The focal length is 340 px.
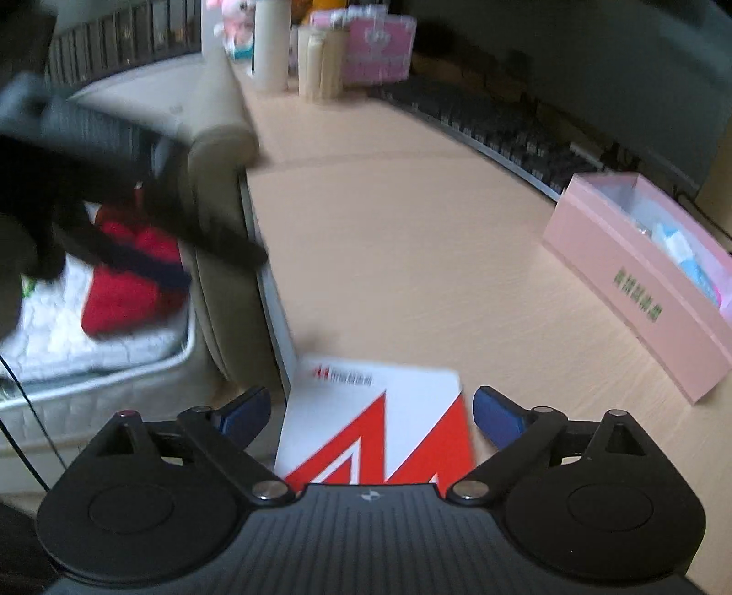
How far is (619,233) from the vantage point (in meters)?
0.205

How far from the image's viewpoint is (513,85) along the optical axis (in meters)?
0.431

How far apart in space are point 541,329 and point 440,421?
0.101 meters

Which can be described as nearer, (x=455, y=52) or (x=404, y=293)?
(x=404, y=293)

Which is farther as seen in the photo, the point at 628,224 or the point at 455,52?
the point at 455,52

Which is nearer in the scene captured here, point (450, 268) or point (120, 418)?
point (120, 418)

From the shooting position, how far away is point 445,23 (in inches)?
18.92

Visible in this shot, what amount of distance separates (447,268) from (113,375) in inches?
22.06

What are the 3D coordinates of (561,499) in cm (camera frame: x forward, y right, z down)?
(4.6, 3.4, 3.4)

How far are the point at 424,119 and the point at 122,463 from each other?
20.39 inches

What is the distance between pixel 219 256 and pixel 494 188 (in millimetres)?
298

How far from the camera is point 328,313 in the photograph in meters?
0.197

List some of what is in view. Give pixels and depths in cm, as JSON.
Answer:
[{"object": "white-and-red booklet", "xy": [375, 420], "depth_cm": 15.2}, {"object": "red cloth", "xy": [128, 284], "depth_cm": 48.7}, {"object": "desk", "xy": [411, 256], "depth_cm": 23.9}, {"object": "pink container", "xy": [641, 293], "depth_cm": 20.1}]

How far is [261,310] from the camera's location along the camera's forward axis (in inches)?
18.52

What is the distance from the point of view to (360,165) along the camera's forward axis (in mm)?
329

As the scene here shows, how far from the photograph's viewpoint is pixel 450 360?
0.182 meters

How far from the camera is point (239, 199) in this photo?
0.340m

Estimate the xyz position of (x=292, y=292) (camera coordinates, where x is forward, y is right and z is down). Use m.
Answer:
(0.206, -0.048, -0.007)
